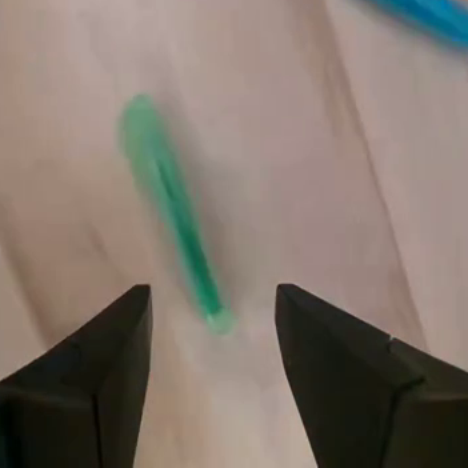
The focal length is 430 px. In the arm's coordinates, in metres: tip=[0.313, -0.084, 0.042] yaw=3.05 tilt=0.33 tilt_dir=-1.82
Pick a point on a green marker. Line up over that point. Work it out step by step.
Green marker: pixel (174, 207)
Spot straight below the gripper: (198, 280)
Error right in the image ≈ -0.009 m
Error up in the image ≈ 0.026 m
Image right, in the arm's axes = (cos(yaw), sin(yaw)) = (cos(3.05), sin(3.05)) = (-0.996, 0.091)
Image up, in the arm's axes = (-sin(yaw), cos(yaw)) = (-0.091, -0.996)
Move = error right × image right + error up × image up = -0.009 × (-0.996, 0.091) + 0.026 × (-0.091, -0.996) = (0.007, -0.027) m
Goal = tip + move = (0.313, -0.084) + (0.007, -0.027) = (0.320, -0.111) m
Length of the move = √(0.007² + (-0.027)²) = 0.028 m
Lined up before moving (within 0.02 m)? 0.028 ≥ 0.02, so no
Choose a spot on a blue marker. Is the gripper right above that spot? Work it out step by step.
Blue marker: pixel (422, 12)
Spot straight below the gripper: (198, 280)
Error right in the image ≈ 0.081 m
Error up in the image ≈ 0.096 m
Image right, in the arm's axes = (cos(yaw), sin(yaw)) = (cos(3.05), sin(3.05)) = (-0.996, 0.091)
Image up, in the arm's axes = (-sin(yaw), cos(yaw)) = (-0.091, -0.996)
Move = error right × image right + error up × image up = 0.081 × (-0.996, 0.091) + 0.096 × (-0.091, -0.996) = (-0.089, -0.088) m
Goal = tip + move = (0.313, -0.084) + (-0.089, -0.088) = (0.224, -0.172) m
Length of the move = √((-0.089)² + (-0.088)²) = 0.125 m
Lined up (within 0.02 m)? 0.125 ≥ 0.02, so no
